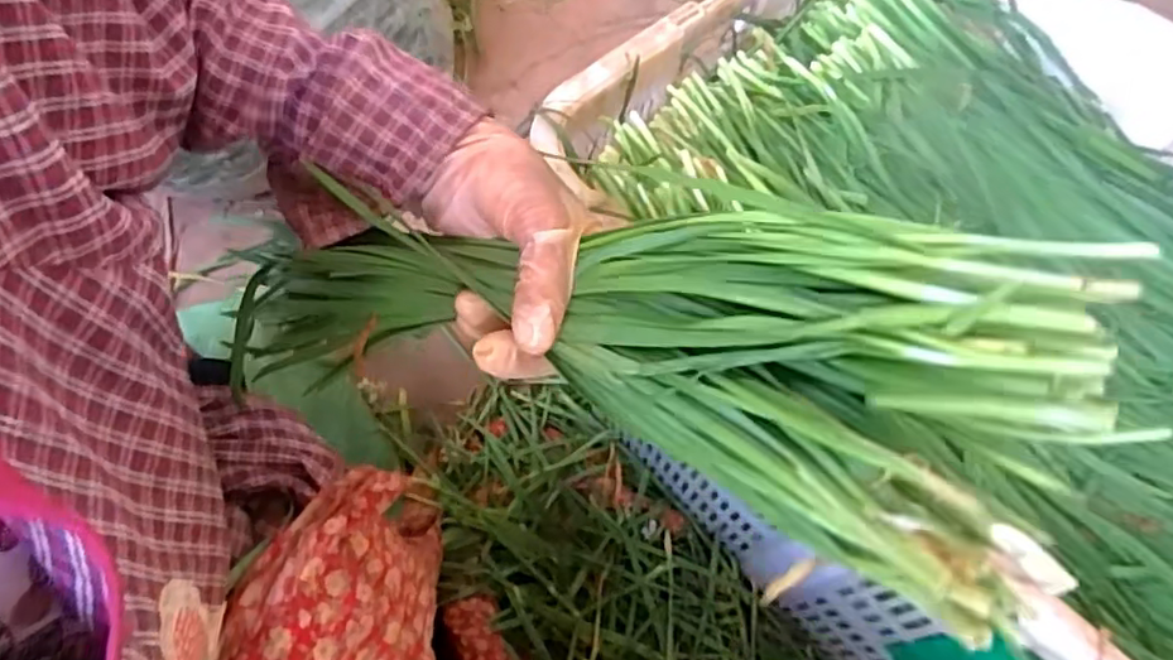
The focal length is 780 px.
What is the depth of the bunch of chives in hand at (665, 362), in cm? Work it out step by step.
Endpoints: (235, 333), (1160, 433)
Physical span ≈ 39.1 cm
Span in the image = √((1160 − 235)² + (433 − 333)²) = 930 px
Distance = focal length × physical span ÷ span in the image = 780 × 39.1 ÷ 930 = 32.8 cm
